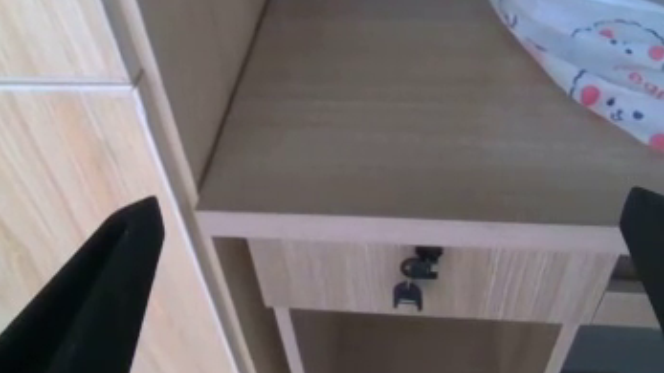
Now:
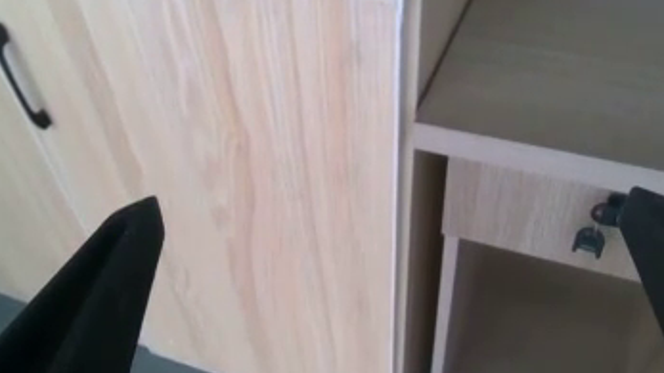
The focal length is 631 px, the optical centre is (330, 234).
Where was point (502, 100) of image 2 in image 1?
[288, 166]
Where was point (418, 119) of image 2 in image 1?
[199, 206]
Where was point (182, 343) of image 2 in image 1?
out of view
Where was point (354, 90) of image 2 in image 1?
[122, 188]
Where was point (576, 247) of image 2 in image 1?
[397, 302]
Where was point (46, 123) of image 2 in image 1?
out of view
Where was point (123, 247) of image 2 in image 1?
on the gripper
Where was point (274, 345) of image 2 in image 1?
out of view
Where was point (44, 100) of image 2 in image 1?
out of view
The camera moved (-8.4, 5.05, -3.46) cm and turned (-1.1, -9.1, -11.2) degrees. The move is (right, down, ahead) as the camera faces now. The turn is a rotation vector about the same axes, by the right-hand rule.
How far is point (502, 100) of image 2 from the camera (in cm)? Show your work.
Same point in image 1: (288, 166)
Lens distortion: small
With the camera's turn undone = (288, 166) rotated by (1.1, 9.1, 11.2) degrees = (403, 156)
Disparity in x = 403 - 502 = -99 px
Pixels from centre = 403 - 330 = 73 px
Depth = (focal length × move right - pixels from centre × move ahead) / disparity = (631 × (-8.4) - 73 × (-3.46)) / (-99) = (-5300.4 - (-252.58)) / (-99) = -5047.82 / (-99) = 51.0 cm
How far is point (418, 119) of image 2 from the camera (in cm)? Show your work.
Same point in image 1: (199, 206)
Lens distortion: small
With the camera's turn undone = (199, 206) rotated by (1.1, 9.1, 11.2) degrees = (309, 180)
Disparity in x = 309 - 418 = -109 px
Pixels from centre = 309 - 330 = -21 px
Depth = (focal length × move right - pixels from centre × move ahead) / disparity = (631 × (-8.4) - (-21) × (-3.46)) / (-109) = (-5300.4 - 72.66) / (-109) = -5373.06 / (-109) = 49.3 cm
